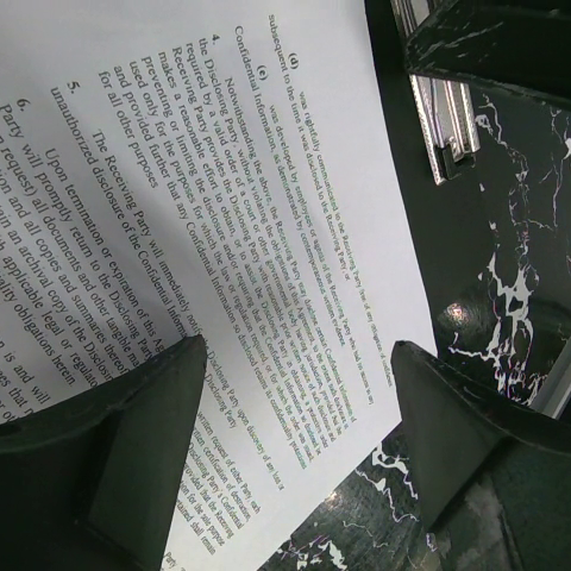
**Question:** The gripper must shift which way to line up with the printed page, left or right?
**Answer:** left

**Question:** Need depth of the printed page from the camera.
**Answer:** around 13.3 cm

